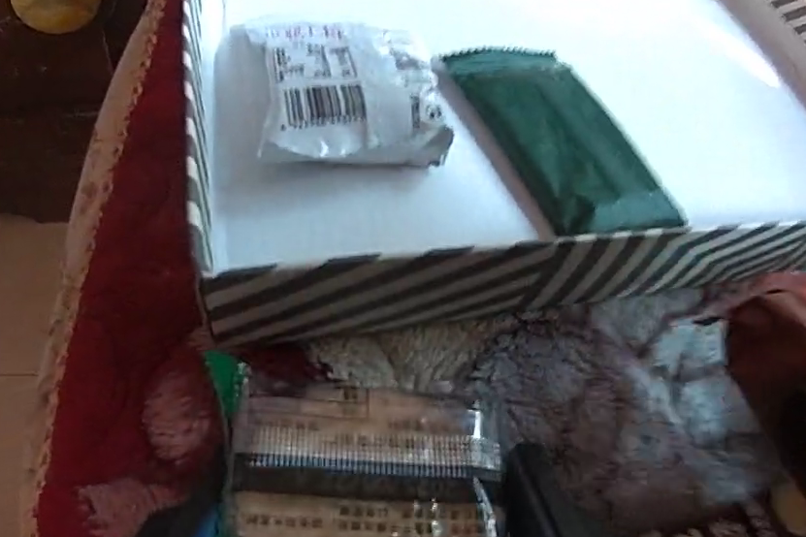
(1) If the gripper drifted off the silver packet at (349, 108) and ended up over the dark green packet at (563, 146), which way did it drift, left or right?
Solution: right
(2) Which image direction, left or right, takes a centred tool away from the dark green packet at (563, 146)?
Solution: left
